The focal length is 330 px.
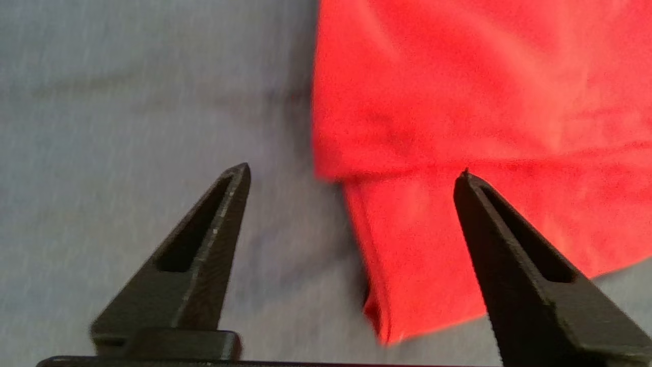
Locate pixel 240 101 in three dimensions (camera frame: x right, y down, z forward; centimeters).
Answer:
(-3.6, -3.7, 14.0)

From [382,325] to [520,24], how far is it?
16.5 cm

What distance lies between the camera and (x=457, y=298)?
167mm

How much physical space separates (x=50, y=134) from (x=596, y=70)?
0.872 ft

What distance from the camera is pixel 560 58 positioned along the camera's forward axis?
17.2 centimetres

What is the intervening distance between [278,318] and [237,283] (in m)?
0.026

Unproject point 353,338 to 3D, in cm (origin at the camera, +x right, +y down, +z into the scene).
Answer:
(1.4, 7.5, 16.4)

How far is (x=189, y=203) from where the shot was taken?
0.450ft

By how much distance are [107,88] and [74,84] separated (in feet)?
0.036

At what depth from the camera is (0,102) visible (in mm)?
116

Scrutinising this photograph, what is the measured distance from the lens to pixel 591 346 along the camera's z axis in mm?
63

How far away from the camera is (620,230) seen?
19.5 cm

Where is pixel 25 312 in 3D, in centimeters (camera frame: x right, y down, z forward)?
(-11.3, 4.7, 12.3)

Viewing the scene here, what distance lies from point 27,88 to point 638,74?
0.296 m

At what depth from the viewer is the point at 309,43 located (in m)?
0.146

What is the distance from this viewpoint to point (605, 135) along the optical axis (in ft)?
0.597

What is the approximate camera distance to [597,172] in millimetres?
186

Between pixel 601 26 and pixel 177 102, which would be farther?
pixel 601 26

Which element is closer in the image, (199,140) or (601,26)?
(199,140)

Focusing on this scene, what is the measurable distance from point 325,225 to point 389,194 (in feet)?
0.110
